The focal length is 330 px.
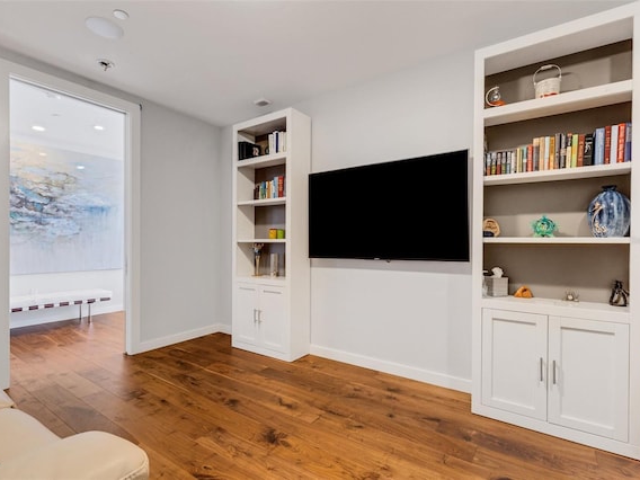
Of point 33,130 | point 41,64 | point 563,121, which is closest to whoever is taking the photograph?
point 563,121

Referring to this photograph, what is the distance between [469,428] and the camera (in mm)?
2146

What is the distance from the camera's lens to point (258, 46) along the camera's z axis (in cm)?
259

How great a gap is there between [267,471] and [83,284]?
4.90 m

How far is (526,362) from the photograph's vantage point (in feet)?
7.15

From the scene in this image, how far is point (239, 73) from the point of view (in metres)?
3.01

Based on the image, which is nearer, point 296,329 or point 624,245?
point 624,245

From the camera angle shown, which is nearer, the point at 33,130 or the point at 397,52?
the point at 397,52

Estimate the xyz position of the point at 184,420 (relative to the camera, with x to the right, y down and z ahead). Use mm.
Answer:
(-904, 1201, 2175)

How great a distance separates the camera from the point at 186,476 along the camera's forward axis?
5.46 ft

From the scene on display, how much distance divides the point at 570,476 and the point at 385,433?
0.93 meters

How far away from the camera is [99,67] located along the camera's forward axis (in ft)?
9.33

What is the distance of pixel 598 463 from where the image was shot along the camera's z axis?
184 centimetres

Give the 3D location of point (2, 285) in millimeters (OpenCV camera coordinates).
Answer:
(-2517, 363, 2551)

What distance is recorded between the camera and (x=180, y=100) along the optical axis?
3.58 m

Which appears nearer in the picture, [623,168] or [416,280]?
[623,168]

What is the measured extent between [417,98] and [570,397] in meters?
2.43

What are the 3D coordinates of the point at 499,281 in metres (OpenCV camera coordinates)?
(1.28, 0.30, 2.42)

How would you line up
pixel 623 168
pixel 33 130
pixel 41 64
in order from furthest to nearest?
pixel 33 130 > pixel 41 64 > pixel 623 168

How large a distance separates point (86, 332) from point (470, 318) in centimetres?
459

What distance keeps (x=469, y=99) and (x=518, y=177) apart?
830 millimetres

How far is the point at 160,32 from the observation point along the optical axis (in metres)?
2.37

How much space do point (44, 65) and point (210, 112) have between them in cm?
154
